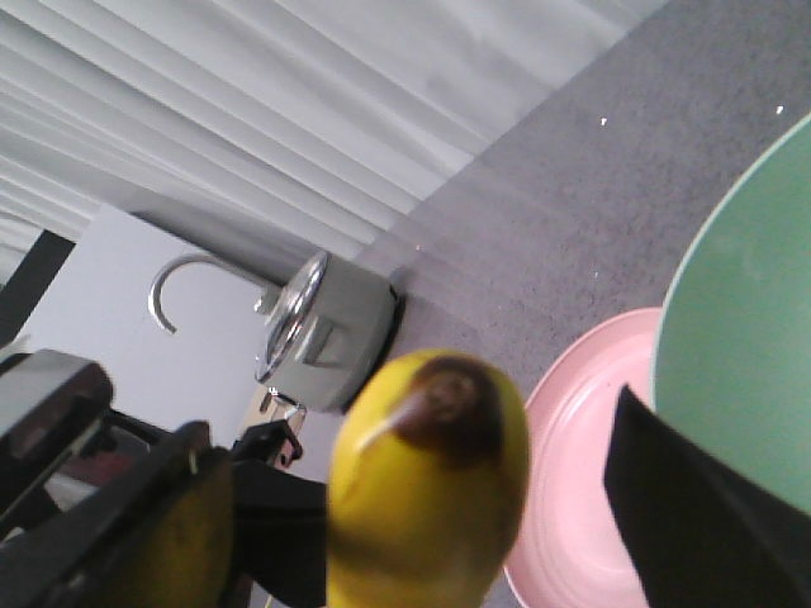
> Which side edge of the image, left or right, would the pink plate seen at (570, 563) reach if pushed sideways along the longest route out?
Left.
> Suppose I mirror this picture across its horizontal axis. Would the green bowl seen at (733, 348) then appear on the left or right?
Right.
